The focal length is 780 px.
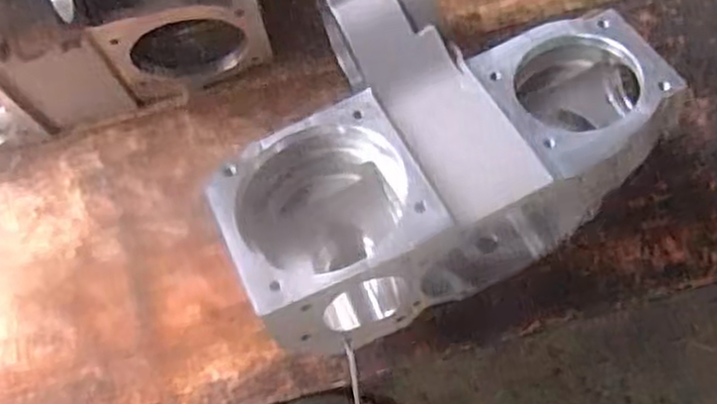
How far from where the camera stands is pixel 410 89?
0.758 meters

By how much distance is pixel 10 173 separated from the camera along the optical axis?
2.940 ft

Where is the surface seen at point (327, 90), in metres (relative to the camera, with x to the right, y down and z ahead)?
(-0.035, -0.131, 0.917)

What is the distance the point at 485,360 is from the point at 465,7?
59.7cm

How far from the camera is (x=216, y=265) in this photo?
34.11 inches

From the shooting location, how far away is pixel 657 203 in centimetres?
85.5

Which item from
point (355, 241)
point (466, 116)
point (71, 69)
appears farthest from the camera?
point (71, 69)

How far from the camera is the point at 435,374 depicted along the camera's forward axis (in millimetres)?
1277

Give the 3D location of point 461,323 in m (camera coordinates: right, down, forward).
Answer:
(0.111, 0.130, 0.839)

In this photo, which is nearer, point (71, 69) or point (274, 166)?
point (274, 166)

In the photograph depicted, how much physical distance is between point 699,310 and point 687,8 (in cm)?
55.1

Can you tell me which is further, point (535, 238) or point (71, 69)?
point (71, 69)

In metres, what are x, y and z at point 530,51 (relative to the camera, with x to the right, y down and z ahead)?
(0.177, -0.154, 0.788)

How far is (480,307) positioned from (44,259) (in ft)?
1.581

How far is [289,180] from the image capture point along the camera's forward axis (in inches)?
31.49

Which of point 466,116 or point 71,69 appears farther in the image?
point 71,69

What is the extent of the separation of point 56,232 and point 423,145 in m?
0.434

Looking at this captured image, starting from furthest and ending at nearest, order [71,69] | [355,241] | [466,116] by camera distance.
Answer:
[71,69] → [355,241] → [466,116]

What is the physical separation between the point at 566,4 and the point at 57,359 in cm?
69.5

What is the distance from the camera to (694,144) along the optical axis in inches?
34.57

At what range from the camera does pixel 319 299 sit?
26.25 inches

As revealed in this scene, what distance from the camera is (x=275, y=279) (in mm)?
666

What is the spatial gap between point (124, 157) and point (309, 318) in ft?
1.126
